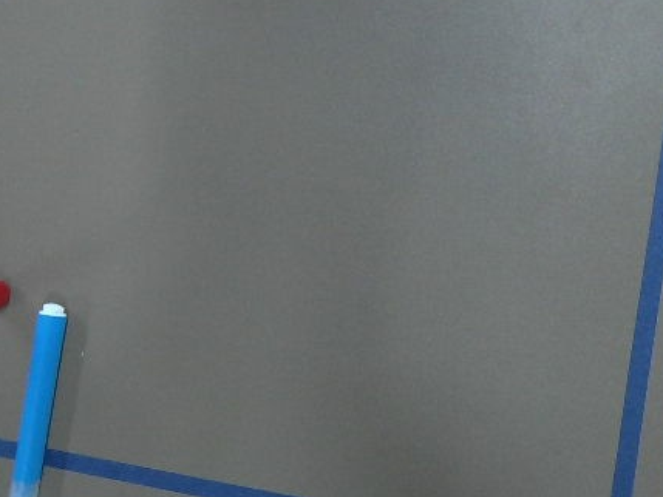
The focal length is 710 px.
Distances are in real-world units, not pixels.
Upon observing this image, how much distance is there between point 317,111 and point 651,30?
0.181 metres

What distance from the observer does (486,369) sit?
1.230 ft

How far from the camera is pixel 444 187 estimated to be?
1.270 ft

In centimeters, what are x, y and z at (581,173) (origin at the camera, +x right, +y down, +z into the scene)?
(13.2, -3.9, 38.0)

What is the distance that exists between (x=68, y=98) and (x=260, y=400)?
0.683 ft

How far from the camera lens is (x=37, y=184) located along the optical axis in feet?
1.354

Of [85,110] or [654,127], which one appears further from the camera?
[85,110]

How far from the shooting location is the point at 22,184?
1.357ft

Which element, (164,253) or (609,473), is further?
(164,253)

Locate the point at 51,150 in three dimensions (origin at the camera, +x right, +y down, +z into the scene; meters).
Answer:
(-0.163, -0.057, 0.414)

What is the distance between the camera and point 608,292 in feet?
1.223

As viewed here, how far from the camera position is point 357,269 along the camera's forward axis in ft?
1.271

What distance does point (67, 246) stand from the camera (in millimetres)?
407

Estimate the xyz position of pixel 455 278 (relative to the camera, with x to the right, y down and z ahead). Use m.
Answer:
(0.066, 0.016, 0.382)

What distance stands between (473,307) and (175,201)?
175 mm

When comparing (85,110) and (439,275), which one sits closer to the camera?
(439,275)

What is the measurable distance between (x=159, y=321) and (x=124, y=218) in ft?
0.206

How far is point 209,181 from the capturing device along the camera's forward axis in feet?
1.318

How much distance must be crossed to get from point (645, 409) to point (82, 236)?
31.8 cm

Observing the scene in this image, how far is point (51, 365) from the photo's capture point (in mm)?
391

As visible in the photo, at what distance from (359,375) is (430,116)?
0.479ft
